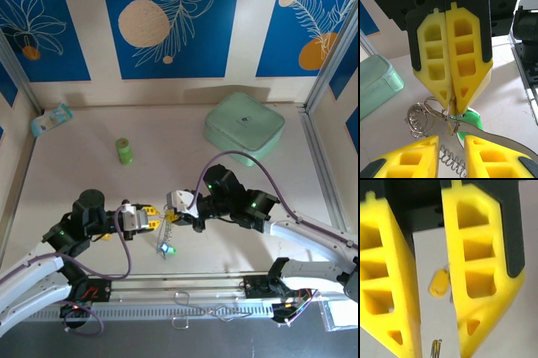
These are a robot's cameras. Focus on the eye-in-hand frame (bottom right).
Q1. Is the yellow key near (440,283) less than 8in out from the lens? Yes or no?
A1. no

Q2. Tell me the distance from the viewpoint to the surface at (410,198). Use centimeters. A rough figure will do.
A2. about 14cm

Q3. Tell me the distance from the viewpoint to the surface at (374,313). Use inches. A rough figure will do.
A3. about 4in

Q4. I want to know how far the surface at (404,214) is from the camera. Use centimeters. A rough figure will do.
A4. about 14cm

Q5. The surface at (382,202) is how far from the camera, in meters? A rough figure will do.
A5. about 0.10m

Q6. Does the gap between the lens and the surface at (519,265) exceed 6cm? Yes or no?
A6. yes

